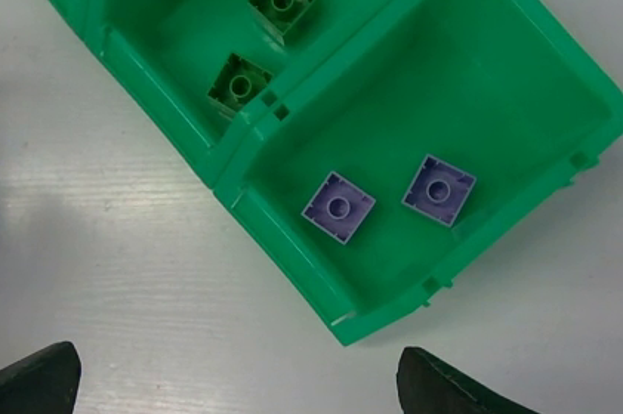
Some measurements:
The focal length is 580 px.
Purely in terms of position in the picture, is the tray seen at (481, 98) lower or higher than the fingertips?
In the picture, the tray seen at (481, 98) appears higher than the fingertips.

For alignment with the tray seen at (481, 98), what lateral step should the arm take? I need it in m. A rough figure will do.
Around 0.13 m to the right.

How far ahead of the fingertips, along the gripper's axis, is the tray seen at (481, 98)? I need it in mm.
Approximately 220 mm.

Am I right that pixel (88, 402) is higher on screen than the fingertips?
No.

